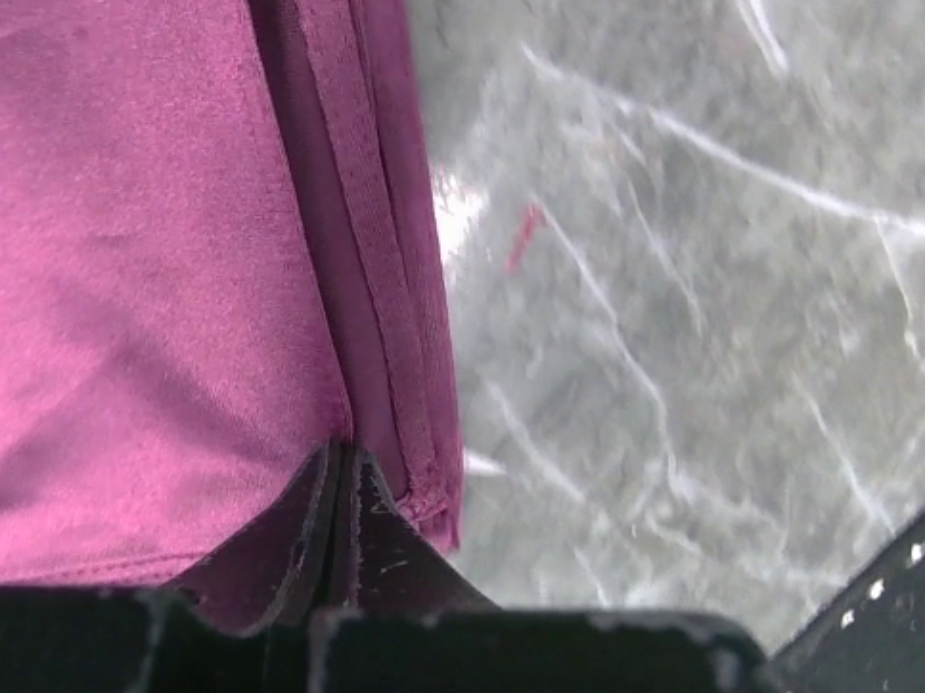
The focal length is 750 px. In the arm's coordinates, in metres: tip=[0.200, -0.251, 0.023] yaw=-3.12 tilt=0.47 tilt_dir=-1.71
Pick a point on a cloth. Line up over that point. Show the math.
Cloth: pixel (104, 249)
Spot straight below the gripper: (344, 431)
Error right in the image ≈ -0.044 m
Error up in the image ≈ 0.042 m
Image right, in the arm's axes = (cos(yaw), sin(yaw)) = (cos(-3.12), sin(-3.12)) = (-1.000, -0.022)
Image up, in the arm's axes = (-sin(yaw), cos(yaw)) = (0.022, -1.000)
Move = error right × image right + error up × image up = -0.044 × (-1.000, -0.022) + 0.042 × (0.022, -1.000) = (0.045, -0.041) m
Target = tip + move = (0.200, -0.251) + (0.045, -0.041) = (0.245, -0.292) m
Distance to move = √(0.045² + (-0.041)²) = 0.061 m
Lined up before moving (within 0.02 m)? 0.061 ≥ 0.02, so no
